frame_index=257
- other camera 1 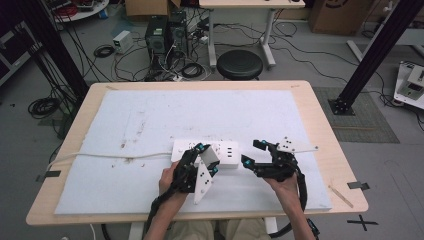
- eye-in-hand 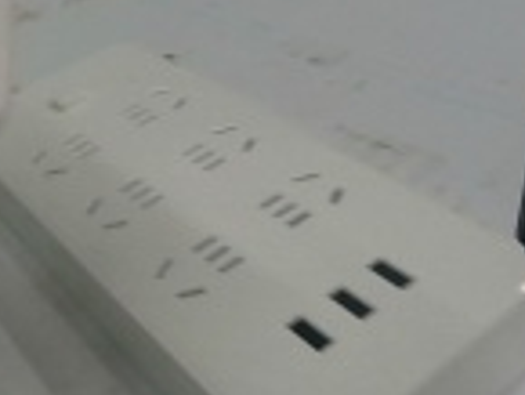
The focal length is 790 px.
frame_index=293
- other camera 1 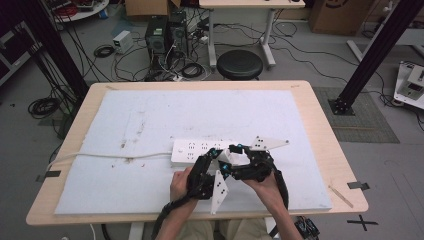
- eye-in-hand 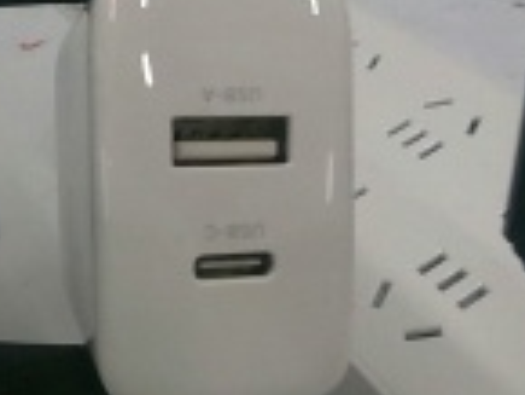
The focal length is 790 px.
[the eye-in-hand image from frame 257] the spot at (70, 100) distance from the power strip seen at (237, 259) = 4.8 inches.
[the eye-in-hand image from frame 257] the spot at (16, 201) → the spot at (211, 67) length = 5.5 inches.
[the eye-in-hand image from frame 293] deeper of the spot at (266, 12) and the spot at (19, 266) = The spot at (19, 266).
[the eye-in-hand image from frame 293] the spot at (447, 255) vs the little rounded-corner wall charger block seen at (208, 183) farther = The spot at (447, 255).
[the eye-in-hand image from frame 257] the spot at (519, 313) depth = 7.7 inches.
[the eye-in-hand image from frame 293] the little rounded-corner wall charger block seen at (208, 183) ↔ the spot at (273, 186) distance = 0.2 inches.
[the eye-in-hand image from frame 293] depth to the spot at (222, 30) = 2.6 inches.
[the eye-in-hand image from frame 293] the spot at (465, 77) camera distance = 9.0 inches.
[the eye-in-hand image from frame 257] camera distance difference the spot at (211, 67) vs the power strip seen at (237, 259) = 6.0 inches.
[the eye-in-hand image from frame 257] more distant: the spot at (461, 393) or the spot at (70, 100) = The spot at (70, 100).
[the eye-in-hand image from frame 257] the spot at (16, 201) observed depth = 10.3 inches.
